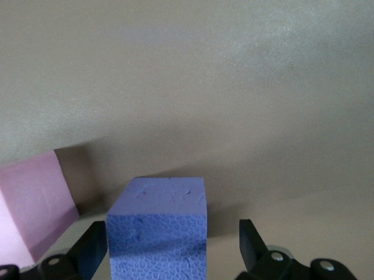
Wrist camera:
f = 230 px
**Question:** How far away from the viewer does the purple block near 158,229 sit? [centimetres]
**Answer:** roughly 12.8 centimetres

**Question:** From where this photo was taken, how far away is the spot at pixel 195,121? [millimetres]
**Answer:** roughly 178 millimetres

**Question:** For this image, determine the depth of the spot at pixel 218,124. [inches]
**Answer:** roughly 7.0 inches

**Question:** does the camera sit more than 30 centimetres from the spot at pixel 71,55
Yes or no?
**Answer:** no

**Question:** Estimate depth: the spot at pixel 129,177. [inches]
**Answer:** roughly 7.4 inches

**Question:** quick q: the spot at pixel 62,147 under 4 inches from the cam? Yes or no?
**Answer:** no

